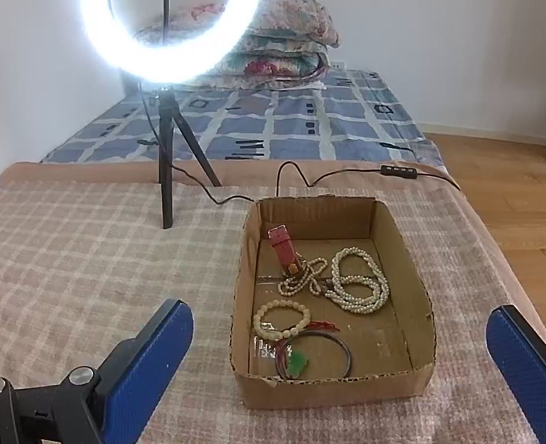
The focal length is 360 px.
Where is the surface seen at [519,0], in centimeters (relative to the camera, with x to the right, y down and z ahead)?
(118.4, -111.2, 119.8)

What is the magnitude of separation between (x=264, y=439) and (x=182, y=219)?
1.161 ft

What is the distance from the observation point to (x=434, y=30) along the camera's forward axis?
4.586 ft

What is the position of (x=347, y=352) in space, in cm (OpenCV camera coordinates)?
(6.8, 12.7, 32.3)

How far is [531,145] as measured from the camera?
160.9 cm

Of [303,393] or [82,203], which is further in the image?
[82,203]

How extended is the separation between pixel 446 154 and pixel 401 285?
4.484 feet

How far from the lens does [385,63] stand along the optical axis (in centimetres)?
153.4

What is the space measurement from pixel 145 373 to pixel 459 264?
434 mm

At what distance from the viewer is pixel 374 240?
1.517ft

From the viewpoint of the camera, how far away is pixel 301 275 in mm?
418

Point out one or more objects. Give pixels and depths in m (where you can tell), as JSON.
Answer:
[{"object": "shallow cardboard box", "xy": [334, 387], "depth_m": 0.249}, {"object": "black tripod", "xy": [169, 155], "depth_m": 0.516}, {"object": "mattress", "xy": [264, 126], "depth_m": 0.904}, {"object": "red-strap watch", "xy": [283, 248], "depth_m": 0.386}, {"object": "green pendant", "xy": [297, 362], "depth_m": 0.318}, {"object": "pearl necklace", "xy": [360, 285]}]

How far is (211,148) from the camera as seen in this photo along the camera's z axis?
0.79 m

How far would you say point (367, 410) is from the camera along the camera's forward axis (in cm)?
28.0

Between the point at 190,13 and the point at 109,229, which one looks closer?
the point at 109,229

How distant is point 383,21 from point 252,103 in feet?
2.88

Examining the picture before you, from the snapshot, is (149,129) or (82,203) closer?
(82,203)

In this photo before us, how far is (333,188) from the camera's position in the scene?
1.959ft
